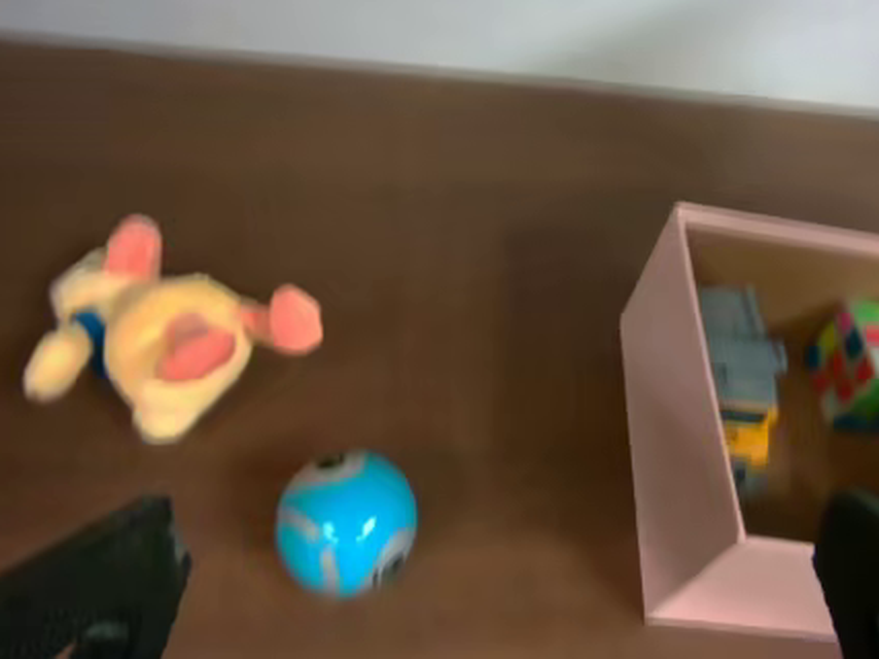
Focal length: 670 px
Input: Which of the blue ball or the yellow plush toy could be slid left, as the camera sees it, without getting any closer to the other?
Output: the yellow plush toy
Input: If you subtract the horizontal image position of the blue ball from that of the yellow plush toy, measured from the left edge, is the result positive?
Output: no
